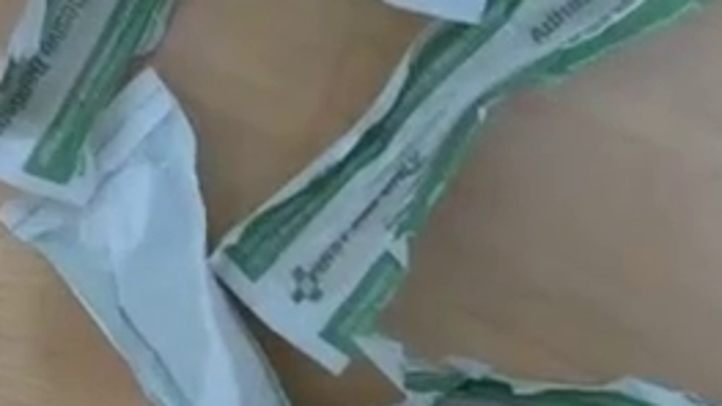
Operator: The spot at 432,130 — depth, in mm?
Robot: 128 millimetres.
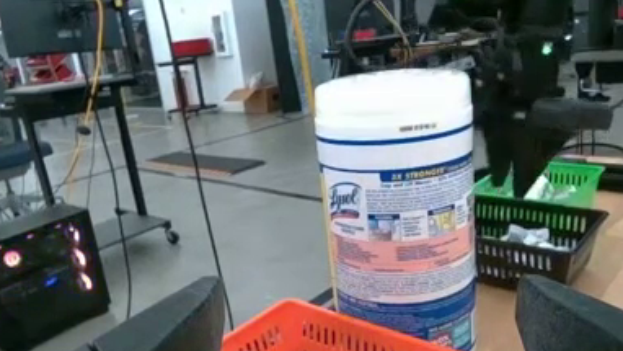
Operator: The spot at 57,33 — depth, in mm?
Robot: 2409 millimetres.
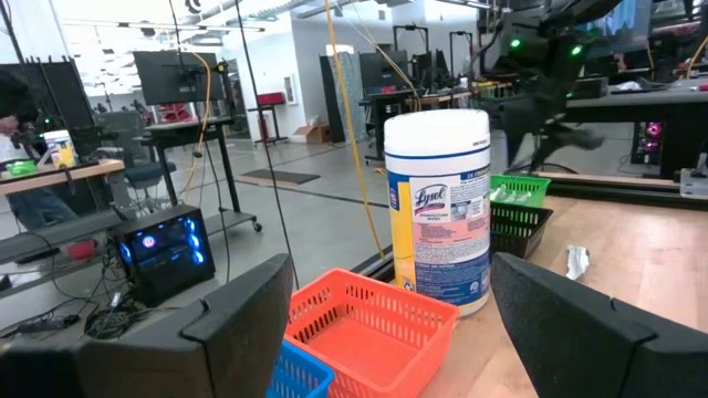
Operator: The spot at 612,171 — depth, in mm?
Robot: 2852 millimetres.
